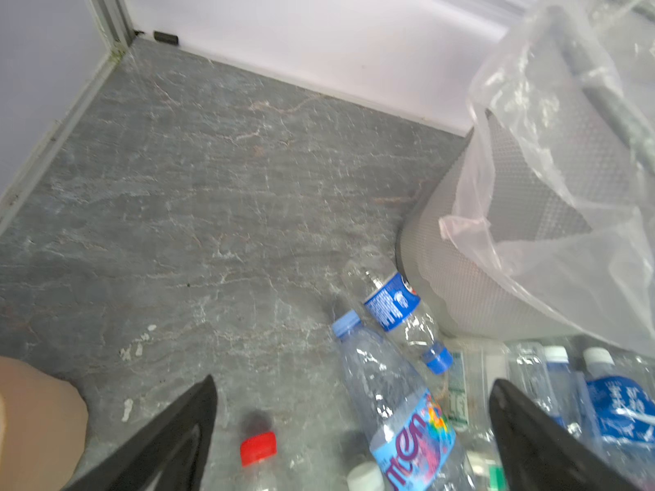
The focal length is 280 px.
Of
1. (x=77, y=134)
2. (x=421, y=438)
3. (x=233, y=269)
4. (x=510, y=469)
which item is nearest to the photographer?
(x=510, y=469)

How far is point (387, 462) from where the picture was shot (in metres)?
0.249

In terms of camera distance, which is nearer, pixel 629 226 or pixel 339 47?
pixel 629 226

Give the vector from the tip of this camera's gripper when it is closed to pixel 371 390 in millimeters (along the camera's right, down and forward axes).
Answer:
(39, 85, 179)

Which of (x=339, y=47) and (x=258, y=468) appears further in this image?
(x=339, y=47)

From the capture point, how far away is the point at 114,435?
0.859 ft

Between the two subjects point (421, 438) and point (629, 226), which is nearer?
point (629, 226)

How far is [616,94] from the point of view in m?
0.124

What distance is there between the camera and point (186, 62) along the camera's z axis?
45.9cm

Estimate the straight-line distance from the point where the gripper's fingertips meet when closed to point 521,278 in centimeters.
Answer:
16.7

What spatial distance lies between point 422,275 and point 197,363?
10.33 inches

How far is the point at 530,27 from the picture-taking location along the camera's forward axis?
0.141 meters

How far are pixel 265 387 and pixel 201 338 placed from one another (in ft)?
0.275

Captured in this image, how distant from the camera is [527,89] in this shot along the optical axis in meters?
0.142

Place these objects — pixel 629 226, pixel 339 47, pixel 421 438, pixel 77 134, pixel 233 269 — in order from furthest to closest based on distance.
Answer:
pixel 339 47
pixel 77 134
pixel 233 269
pixel 421 438
pixel 629 226

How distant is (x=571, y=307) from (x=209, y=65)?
56.1cm

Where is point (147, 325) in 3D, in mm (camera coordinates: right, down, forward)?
(-185, 78, 300)

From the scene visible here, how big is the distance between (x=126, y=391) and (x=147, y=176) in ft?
0.762

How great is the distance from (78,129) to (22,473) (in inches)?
14.12

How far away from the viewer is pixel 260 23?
450mm

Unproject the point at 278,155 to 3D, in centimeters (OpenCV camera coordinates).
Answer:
(-7.2, -12.8, 42.3)

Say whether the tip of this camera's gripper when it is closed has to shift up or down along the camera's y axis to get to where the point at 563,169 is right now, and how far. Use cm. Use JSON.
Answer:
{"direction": "up", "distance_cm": 8.8}

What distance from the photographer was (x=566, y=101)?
0.137 metres

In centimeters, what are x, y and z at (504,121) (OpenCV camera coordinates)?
(10.2, -6.7, 15.1)

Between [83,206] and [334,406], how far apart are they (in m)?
0.355

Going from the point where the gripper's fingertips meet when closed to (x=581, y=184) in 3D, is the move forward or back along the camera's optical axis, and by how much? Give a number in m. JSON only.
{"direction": "forward", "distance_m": 0.044}

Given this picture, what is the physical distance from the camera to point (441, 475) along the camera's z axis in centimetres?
24.9
